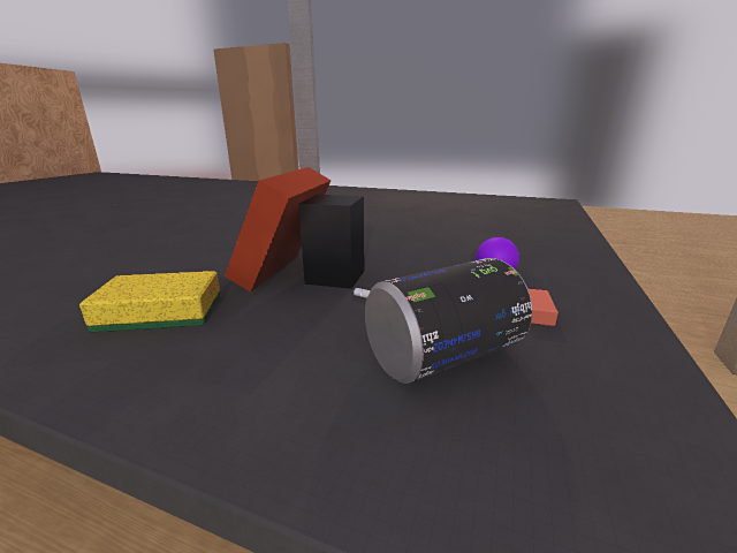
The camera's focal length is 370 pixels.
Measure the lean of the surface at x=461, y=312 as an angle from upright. 34 degrees
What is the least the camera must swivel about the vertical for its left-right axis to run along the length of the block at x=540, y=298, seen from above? 76 degrees
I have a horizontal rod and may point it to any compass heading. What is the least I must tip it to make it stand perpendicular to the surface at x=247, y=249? 0 degrees
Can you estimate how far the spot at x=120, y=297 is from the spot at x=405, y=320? 269 mm
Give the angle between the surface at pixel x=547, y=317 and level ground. 89 degrees
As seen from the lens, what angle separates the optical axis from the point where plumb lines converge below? 67 degrees
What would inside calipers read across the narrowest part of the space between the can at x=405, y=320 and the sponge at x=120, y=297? 160 mm
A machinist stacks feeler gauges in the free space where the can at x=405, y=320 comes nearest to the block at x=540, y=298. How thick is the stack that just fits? 47 mm
